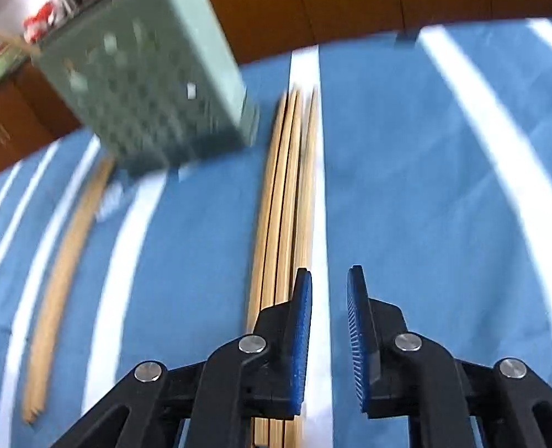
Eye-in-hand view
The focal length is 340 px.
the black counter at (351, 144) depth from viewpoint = no black counter in view
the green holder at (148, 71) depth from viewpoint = 0.199 m
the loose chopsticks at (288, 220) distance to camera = 0.195 m
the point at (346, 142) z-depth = 0.221 m
